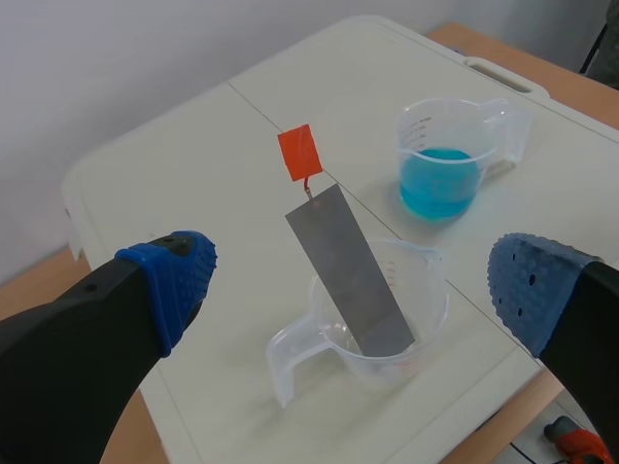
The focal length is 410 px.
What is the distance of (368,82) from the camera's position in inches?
21.56

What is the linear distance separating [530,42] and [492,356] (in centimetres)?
141.9

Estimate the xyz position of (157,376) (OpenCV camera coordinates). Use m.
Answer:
(-0.129, 0.122, 0.341)

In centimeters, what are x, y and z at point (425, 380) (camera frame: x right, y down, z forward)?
(9.1, 11.7, 31.5)

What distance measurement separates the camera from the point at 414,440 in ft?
0.956

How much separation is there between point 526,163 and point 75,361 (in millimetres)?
456

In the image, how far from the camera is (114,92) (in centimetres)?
65.9

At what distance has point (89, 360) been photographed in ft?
0.253

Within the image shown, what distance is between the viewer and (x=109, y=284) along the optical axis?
8.4 centimetres

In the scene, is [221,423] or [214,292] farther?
[214,292]

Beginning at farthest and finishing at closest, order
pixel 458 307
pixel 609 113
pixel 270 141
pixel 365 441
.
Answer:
pixel 609 113, pixel 270 141, pixel 458 307, pixel 365 441

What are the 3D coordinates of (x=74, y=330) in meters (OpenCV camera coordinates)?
(-0.043, 0.018, 0.073)

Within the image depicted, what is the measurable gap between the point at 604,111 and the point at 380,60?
0.495 meters

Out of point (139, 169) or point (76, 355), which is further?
point (139, 169)

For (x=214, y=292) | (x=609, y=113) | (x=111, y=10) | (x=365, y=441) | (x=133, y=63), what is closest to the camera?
(x=365, y=441)

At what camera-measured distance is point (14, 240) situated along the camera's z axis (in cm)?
70.2

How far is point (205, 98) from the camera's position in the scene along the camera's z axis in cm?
58.2

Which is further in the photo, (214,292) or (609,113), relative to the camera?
(609,113)

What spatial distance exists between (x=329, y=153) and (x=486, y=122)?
0.176 m

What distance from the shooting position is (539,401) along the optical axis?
1.609ft

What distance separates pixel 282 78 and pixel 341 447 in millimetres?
478

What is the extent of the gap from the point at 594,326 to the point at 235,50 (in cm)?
77.2

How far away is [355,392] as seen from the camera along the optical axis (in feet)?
1.044
